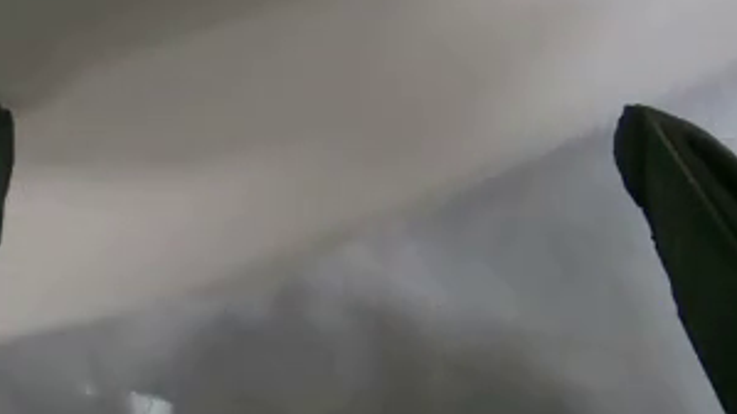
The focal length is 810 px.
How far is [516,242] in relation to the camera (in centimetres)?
67.6

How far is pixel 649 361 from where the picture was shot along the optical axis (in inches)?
25.51

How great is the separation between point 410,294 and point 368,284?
0.123 ft

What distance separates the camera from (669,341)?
2.114 ft

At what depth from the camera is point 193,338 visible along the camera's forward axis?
758 mm

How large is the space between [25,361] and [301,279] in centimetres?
32.3

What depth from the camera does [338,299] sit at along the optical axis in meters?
0.72

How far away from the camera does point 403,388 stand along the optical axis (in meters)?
0.70

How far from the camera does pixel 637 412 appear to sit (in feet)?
2.13

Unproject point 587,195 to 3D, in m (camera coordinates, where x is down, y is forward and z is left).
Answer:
(-0.010, 0.660, -0.170)

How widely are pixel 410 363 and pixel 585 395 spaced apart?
0.14 m

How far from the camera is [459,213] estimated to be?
68.6 centimetres

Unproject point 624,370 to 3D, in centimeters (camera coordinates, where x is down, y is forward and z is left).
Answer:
(12.4, 65.3, -19.2)

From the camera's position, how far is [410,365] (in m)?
0.70

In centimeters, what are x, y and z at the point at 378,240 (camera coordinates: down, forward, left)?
(2.8, 70.6, -0.6)
